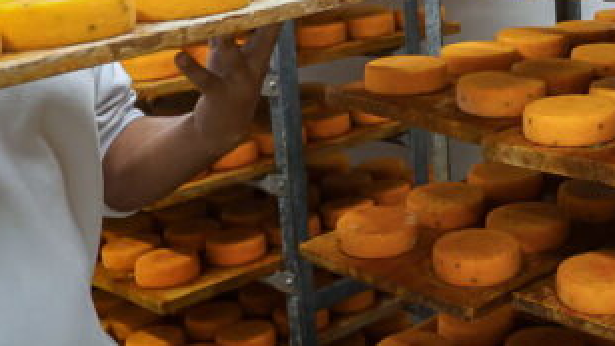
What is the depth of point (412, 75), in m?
2.020
